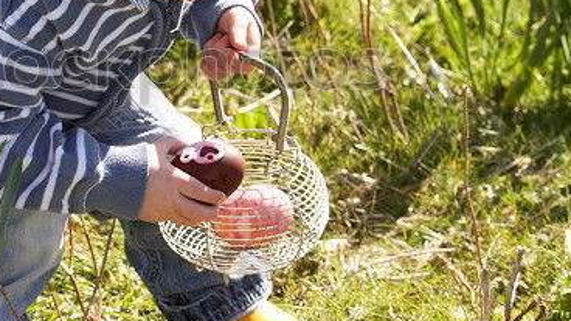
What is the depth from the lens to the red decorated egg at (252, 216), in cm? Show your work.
Edges: (210, 221), (293, 221)
True size across the line of sight ≈ 12.0 cm
Size in pixels = 293 - 210 = 83 px
Focal length ≈ 1450 px
Distance from the camera = focal length · true size / size in pixels = 1450 · 12.0 / 83 = 209.6 cm
